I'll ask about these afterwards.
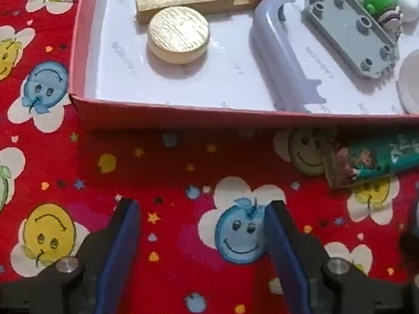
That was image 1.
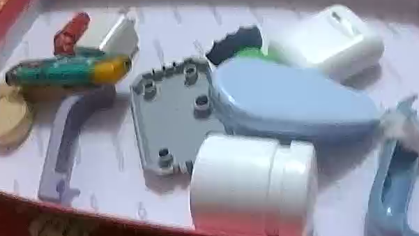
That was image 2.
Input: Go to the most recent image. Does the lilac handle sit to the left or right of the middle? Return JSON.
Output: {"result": "left"}
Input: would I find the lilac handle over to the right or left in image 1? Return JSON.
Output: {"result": "right"}
